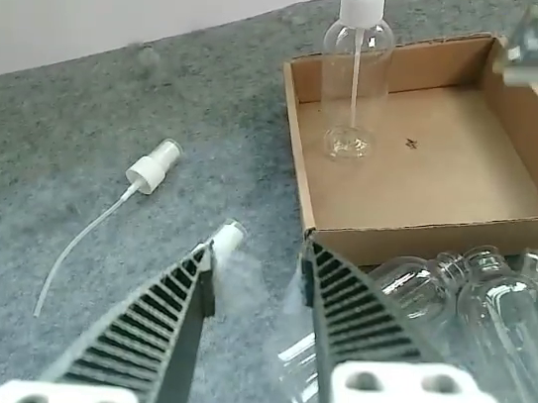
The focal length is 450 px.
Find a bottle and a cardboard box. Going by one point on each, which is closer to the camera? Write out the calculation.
Bottle: pixel (359, 44), depth ≈ 24.9 cm
Cardboard box: pixel (475, 181), depth ≈ 28.7 cm
Compare the depths: 24.9 < 28.7
Closer: bottle
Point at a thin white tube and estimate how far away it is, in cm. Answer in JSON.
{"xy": [134, 186], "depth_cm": 31.6}
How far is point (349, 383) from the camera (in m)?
0.08
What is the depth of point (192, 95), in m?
0.38
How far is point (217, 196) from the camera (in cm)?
31.0
